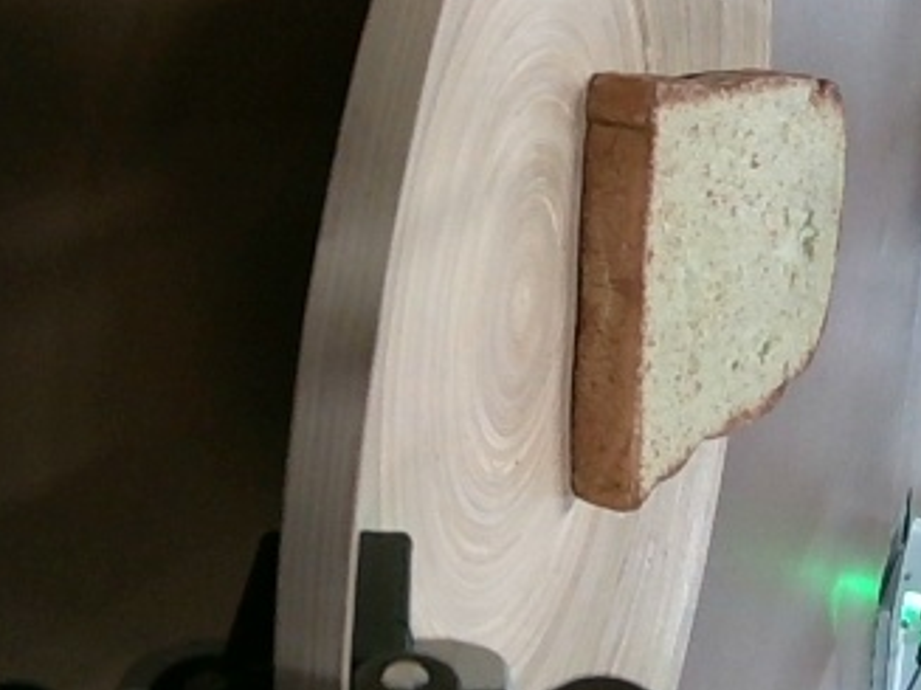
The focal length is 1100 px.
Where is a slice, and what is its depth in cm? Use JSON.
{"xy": [711, 271], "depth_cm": 30.4}
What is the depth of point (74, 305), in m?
0.166
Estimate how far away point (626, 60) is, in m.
0.287
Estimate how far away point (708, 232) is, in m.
0.299
